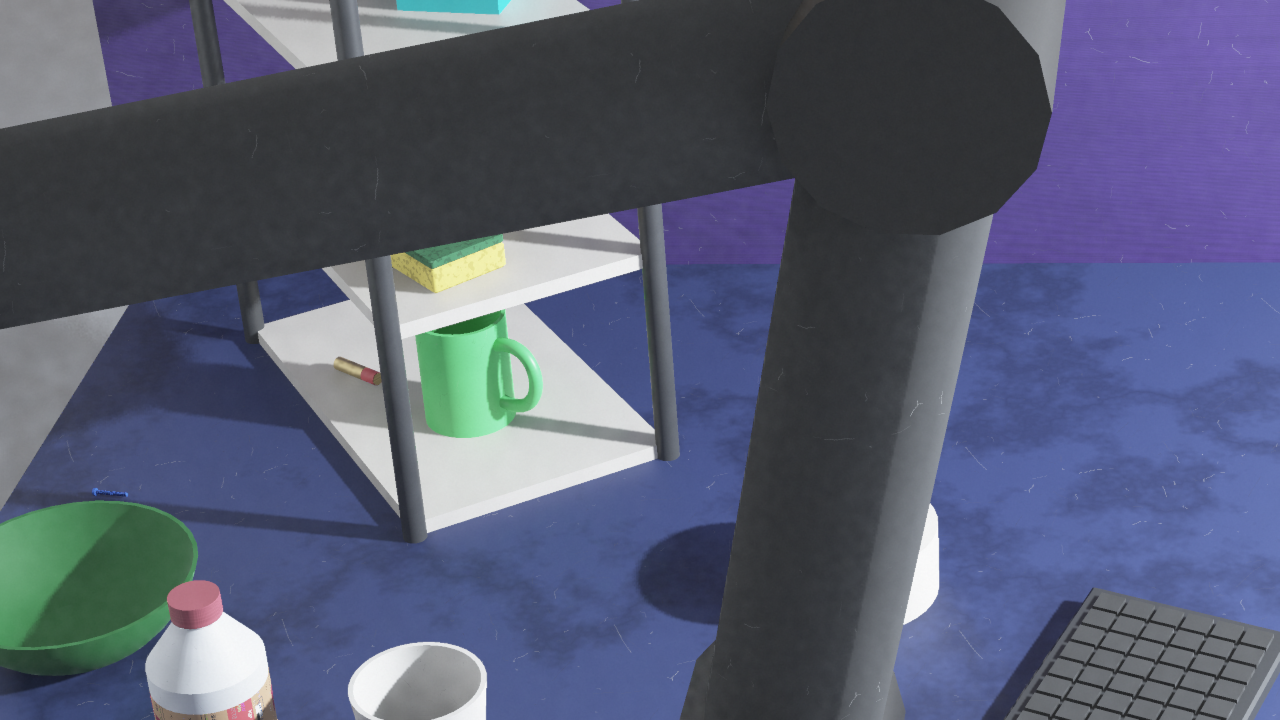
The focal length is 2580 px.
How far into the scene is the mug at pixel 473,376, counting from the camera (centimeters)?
184 cm
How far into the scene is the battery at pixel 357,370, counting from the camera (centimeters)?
194 cm
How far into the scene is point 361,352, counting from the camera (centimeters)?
198 cm
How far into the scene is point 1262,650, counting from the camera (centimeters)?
156 cm
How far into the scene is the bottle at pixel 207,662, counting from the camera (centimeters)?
146 cm
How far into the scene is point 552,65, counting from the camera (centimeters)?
99 cm
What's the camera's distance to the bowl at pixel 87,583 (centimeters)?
173 cm
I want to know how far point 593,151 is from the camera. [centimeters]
99 cm
